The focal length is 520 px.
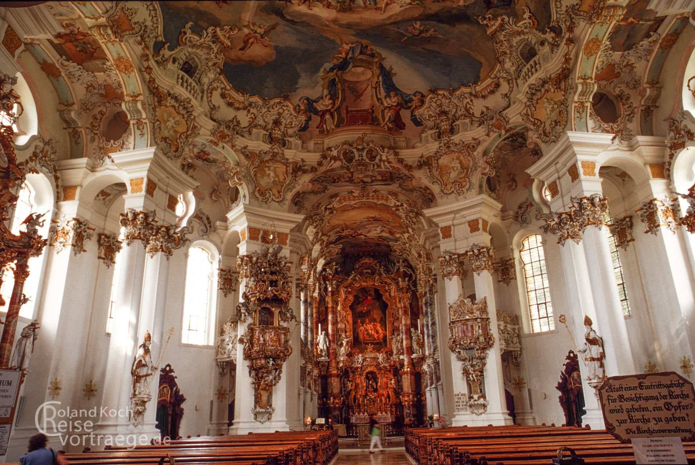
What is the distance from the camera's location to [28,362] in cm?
1255

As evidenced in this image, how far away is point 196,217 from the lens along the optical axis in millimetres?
19734

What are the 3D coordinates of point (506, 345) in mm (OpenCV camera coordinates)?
(5542, 3933, 18125)

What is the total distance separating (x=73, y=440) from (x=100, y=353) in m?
2.40

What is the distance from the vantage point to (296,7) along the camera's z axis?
1555 cm

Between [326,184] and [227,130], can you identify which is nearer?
[227,130]

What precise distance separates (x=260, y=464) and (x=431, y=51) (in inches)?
566

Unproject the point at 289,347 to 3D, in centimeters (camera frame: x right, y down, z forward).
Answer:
(-191, 380, 1723)

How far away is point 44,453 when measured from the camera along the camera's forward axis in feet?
18.6

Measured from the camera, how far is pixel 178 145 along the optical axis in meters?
15.4

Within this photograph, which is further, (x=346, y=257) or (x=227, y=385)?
(x=346, y=257)

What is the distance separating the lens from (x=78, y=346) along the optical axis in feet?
47.0

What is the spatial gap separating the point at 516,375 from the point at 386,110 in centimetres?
1069

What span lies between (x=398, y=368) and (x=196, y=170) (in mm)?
19673

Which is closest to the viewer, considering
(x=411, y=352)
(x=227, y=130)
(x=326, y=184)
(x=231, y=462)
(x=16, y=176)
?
(x=231, y=462)

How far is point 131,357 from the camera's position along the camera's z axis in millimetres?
12383

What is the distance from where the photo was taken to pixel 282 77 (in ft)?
58.8

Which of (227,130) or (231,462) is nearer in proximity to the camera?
(231,462)

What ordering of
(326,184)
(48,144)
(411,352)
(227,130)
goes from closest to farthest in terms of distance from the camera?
(48,144) < (227,130) < (326,184) < (411,352)

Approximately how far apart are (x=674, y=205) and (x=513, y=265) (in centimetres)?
624

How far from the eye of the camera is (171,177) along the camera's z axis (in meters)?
14.7

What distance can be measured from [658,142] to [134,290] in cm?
1442

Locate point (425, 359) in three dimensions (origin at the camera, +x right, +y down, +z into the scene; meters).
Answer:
(4.64, 7.57, 31.08)
